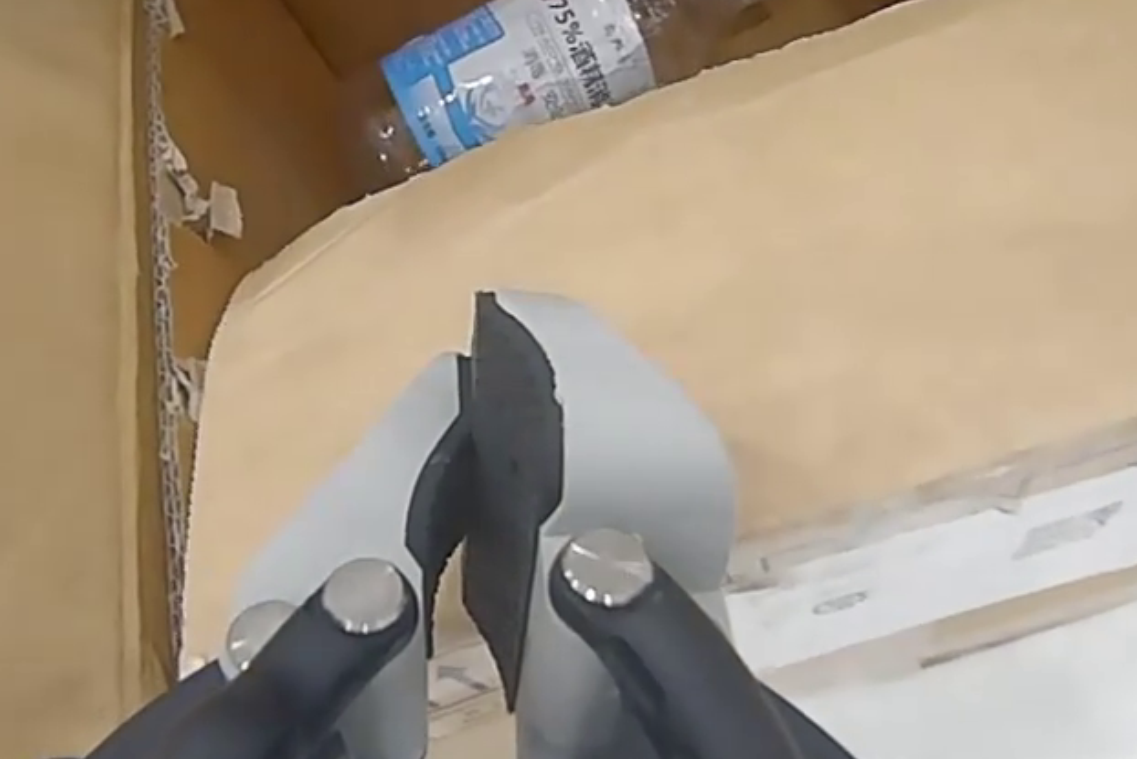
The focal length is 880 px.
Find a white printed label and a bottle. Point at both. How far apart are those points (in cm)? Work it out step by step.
White printed label: pixel (552, 48), depth ≈ 31.7 cm
Bottle: pixel (618, 21), depth ≈ 31.5 cm
Offset across the image ≈ 2.6 cm
Depth offset = 31.7 - 31.5 = 0.2 cm
Distance = √(offset across the image² + depth offset²) = √(2.6² + 0.2²) = 2.6 cm
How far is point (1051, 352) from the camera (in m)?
0.124
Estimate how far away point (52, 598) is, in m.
0.146
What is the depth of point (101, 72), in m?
0.208
